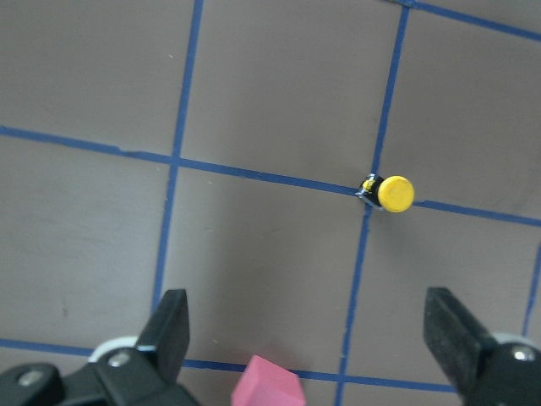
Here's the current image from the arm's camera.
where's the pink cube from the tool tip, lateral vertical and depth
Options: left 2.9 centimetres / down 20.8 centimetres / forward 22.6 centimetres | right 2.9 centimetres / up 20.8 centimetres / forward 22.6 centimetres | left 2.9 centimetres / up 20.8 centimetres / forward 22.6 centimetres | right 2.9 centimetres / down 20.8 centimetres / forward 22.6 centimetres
left 2.9 centimetres / down 20.8 centimetres / forward 22.6 centimetres
